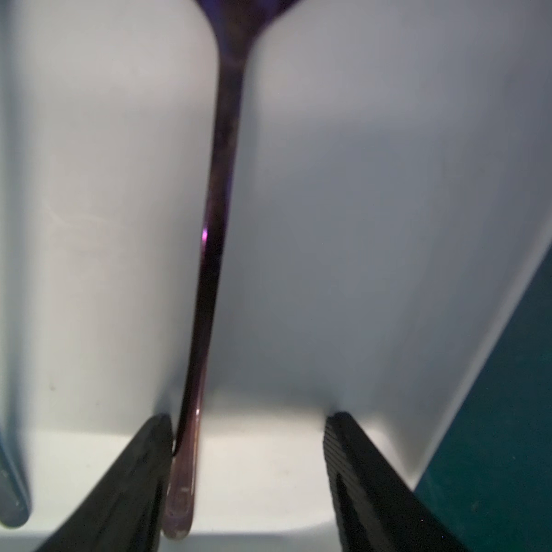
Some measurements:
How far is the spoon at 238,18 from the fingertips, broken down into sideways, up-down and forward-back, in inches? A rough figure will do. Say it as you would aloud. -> Zero inches left; four inches up; zero inches forward
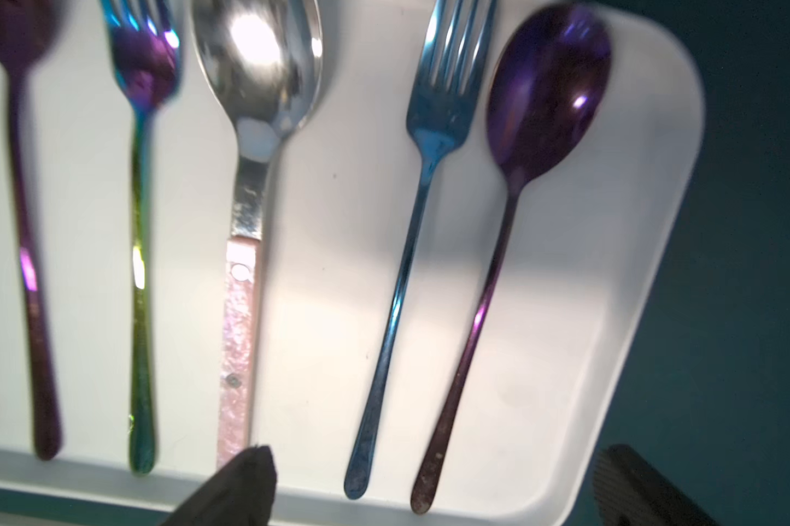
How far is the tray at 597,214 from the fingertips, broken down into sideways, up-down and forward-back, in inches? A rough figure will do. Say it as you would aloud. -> Three inches right; two inches up; three inches forward
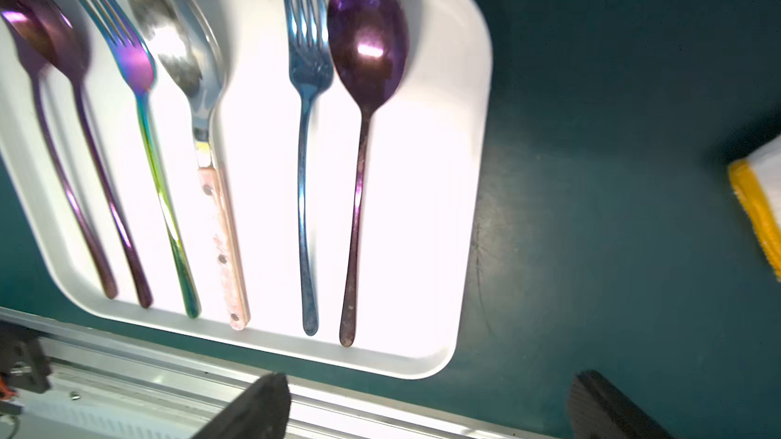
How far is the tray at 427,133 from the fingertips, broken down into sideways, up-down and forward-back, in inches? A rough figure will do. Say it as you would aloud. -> Zero inches left; two inches up; four inches forward
